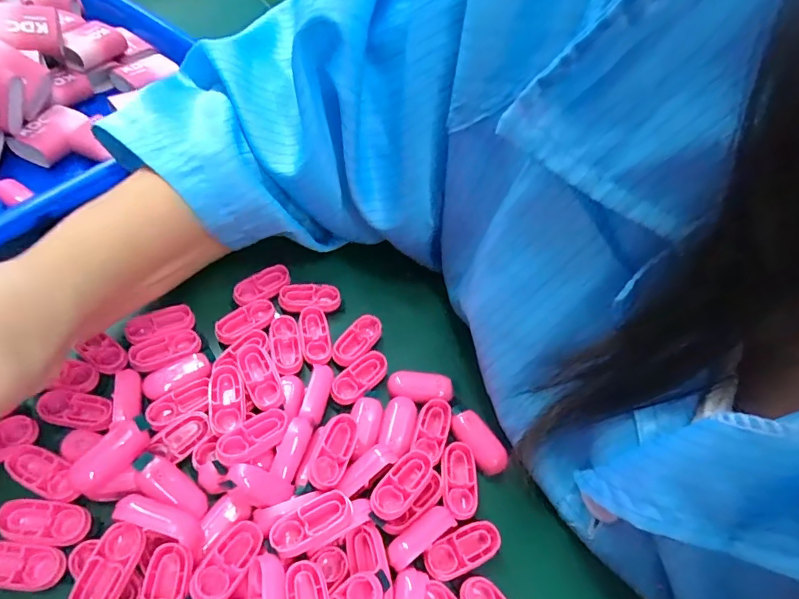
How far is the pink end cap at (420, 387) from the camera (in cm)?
24.5
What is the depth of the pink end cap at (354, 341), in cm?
25.7
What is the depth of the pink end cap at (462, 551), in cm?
20.3
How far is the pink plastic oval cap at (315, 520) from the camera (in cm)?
18.9
